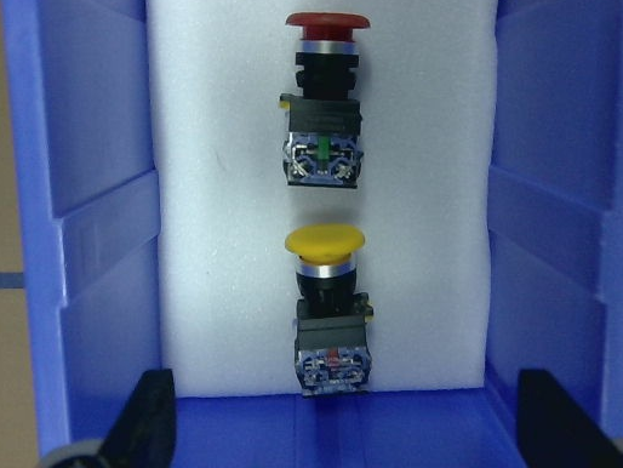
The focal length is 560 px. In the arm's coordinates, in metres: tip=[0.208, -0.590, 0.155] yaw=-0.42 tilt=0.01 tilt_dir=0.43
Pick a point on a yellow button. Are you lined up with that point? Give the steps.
Yellow button: pixel (324, 244)
Spot straight below the gripper: (334, 280)
Offset right in the image ≈ -0.004 m
Offset up in the image ≈ 0.017 m
Image right, in the arm's axes = (cos(yaw), sin(yaw)) = (cos(-0.42), sin(-0.42)) = (0.913, -0.408)
Image up, in the arm's axes = (-sin(yaw), cos(yaw)) = (0.408, 0.913)
Move = offset right × image right + offset up × image up = -0.004 × (0.913, -0.408) + 0.017 × (0.408, 0.913) = (0.003, 0.017) m
Target = tip + move = (0.208, -0.590) + (0.003, 0.017) = (0.211, -0.573) m
Length of the move = √(0.003² + 0.017²) = 0.017 m
Lined up (within 0.02 m)? 0.017 < 0.02, so yes
